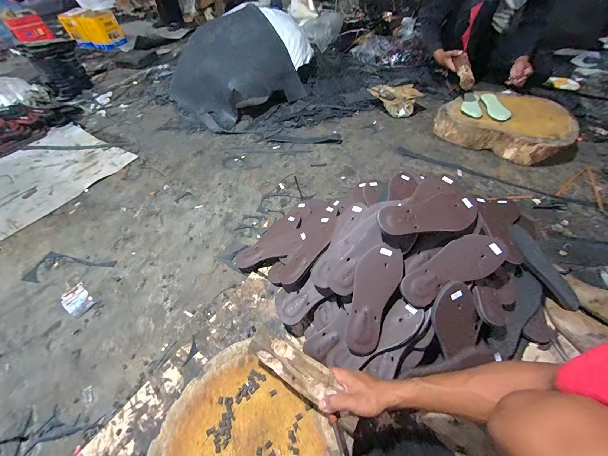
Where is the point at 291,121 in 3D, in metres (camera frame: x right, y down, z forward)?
(-0.068, -0.563, 1.379)

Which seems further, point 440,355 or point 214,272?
point 214,272

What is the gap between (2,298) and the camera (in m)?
0.793

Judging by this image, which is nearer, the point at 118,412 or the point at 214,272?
the point at 118,412

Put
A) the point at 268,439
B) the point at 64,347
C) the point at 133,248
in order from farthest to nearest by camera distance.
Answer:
the point at 133,248, the point at 64,347, the point at 268,439

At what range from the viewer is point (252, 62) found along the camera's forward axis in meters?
1.370

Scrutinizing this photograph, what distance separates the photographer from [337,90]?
1.489 meters

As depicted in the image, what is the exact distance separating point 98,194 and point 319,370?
3.789ft

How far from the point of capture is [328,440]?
0.484 meters

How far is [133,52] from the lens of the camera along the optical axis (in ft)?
7.144

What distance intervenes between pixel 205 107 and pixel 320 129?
2.171ft

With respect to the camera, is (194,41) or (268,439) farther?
(194,41)

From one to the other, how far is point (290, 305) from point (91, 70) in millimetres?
2351

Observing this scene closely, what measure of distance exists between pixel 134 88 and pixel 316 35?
1341mm

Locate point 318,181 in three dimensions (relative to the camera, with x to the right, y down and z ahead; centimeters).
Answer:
(5.9, -19.0, 107.3)

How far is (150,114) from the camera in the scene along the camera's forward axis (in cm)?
153.6

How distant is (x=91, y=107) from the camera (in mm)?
1587

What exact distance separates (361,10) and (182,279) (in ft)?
8.462

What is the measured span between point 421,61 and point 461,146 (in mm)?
747

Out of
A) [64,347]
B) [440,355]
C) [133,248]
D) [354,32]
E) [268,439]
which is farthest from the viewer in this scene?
[354,32]

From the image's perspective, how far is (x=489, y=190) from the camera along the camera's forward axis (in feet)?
3.223

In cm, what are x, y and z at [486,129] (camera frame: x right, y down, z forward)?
(75.6, -41.0, 107.9)

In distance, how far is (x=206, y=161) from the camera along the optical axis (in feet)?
3.986
